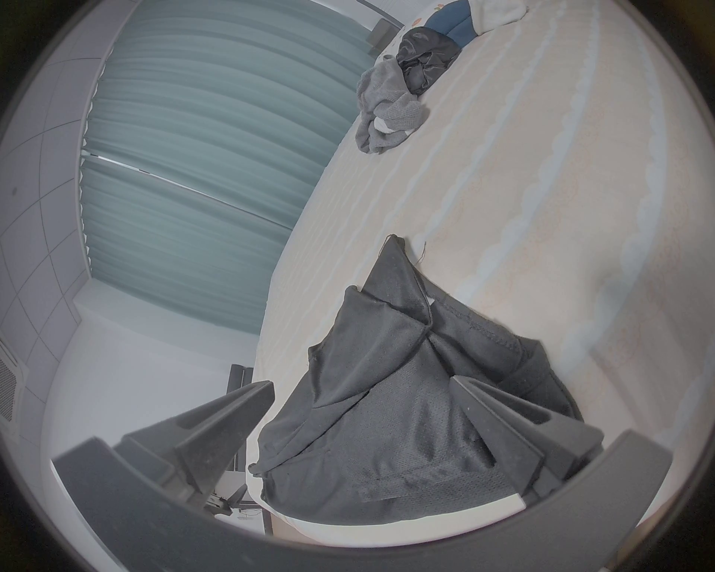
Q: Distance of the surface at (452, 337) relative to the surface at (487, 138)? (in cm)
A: Looks like 19.7 cm.
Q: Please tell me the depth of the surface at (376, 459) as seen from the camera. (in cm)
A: 12.9 cm from the camera.
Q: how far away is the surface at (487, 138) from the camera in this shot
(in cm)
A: Maybe 14.1 cm.
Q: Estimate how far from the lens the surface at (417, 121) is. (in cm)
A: About 25.2 cm from the camera.
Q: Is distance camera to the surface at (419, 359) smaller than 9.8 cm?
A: No
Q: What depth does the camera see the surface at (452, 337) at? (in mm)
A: Around 128 mm.
